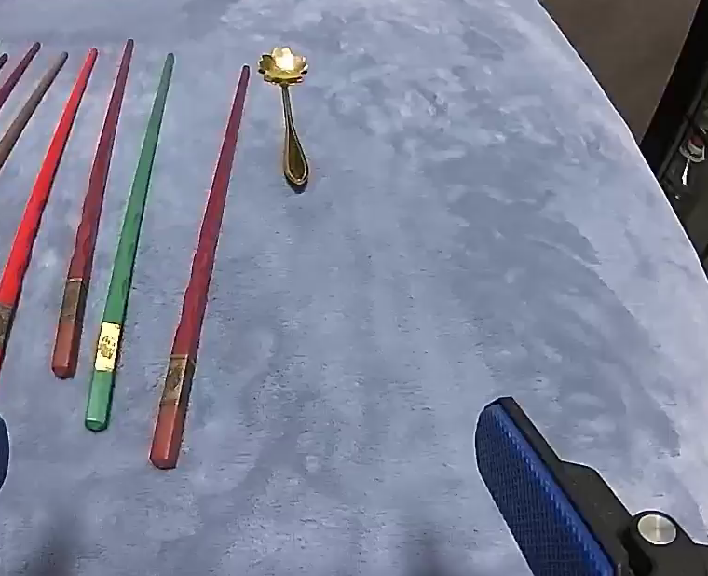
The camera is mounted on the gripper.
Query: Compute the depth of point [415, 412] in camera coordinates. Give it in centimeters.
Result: around 19.9 centimeters
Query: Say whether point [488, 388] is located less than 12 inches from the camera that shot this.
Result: yes
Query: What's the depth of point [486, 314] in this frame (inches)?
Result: around 9.2 inches
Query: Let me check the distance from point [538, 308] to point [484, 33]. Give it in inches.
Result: around 10.6 inches
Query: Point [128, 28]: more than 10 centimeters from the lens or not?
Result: yes
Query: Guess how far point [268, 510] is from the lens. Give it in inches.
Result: around 6.5 inches
